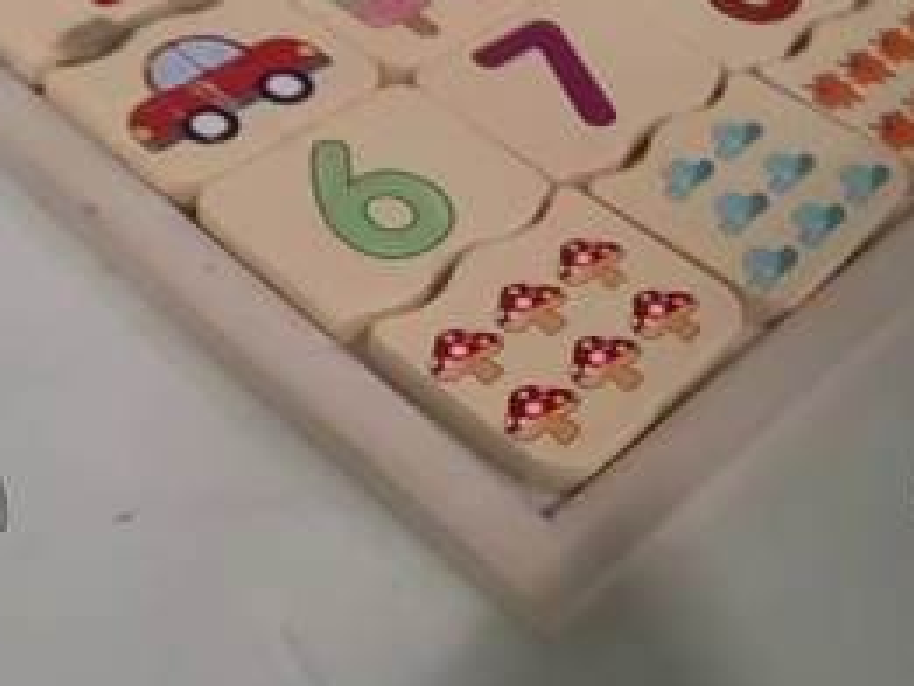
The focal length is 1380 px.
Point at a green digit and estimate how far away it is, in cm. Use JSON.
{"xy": [341, 197], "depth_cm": 16.1}
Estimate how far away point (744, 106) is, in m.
0.180
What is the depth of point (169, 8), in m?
0.182
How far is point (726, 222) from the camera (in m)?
0.166
